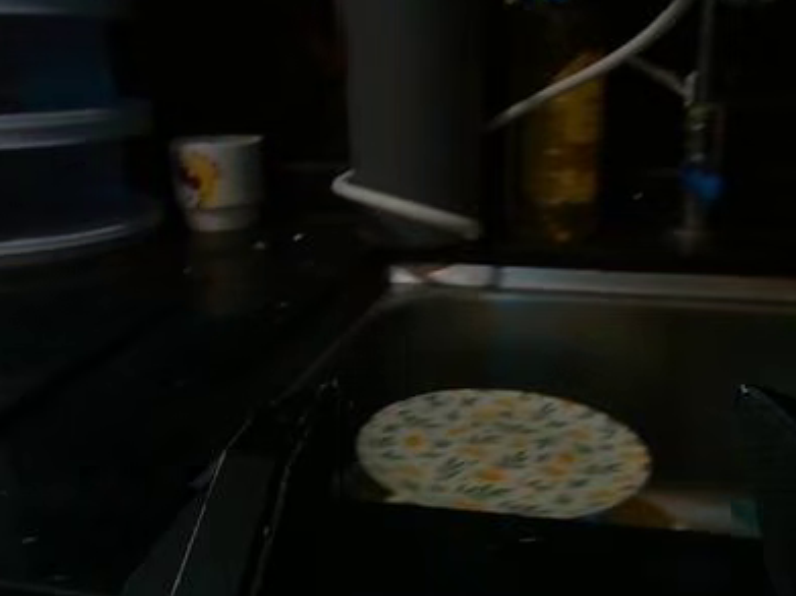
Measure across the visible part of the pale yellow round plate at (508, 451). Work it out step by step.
True size ≈ 19.4 cm
Edge pixels: (359, 438), (649, 464)
Apparent size = √((649 − 359)² + (464 − 438)²) = 291 px
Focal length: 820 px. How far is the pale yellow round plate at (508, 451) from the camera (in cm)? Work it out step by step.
Distance = focal length × true size ÷ apparent size = 820 × 19.4 ÷ 291 = 54.7 cm
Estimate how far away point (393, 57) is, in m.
0.642
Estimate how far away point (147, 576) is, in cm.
7.3
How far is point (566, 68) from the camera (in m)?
0.691
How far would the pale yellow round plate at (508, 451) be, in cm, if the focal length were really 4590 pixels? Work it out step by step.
Distance = focal length × true size ÷ apparent size = 4590 × 19.4 ÷ 291 = 306.0 cm
